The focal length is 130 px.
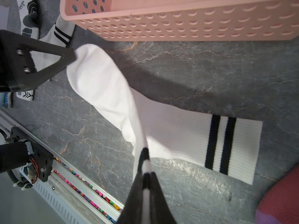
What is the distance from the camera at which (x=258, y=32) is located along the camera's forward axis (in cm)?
13.8

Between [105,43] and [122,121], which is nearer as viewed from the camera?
[122,121]

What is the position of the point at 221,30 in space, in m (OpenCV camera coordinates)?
(0.080, -0.085, 0.142)

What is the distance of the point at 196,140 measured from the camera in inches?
7.33

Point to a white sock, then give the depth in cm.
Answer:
(103, 85), 17.1 cm

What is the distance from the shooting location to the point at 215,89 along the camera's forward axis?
176 millimetres

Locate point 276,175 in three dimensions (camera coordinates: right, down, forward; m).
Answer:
(0.150, 0.070, 0.157)

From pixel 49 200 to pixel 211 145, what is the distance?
1.299 ft

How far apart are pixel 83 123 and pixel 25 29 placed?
1.013 feet

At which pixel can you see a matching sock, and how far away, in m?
(187, 135), 0.190 m

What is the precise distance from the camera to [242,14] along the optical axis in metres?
0.112

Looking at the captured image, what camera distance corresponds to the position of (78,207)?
0.899ft

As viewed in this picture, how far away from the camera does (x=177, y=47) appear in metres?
0.193

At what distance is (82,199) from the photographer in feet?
0.899

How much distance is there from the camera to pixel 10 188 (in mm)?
380

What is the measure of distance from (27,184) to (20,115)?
18.6 cm

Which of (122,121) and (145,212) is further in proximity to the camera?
(122,121)

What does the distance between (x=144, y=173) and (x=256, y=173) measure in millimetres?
162

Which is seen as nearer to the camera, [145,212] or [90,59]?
[145,212]
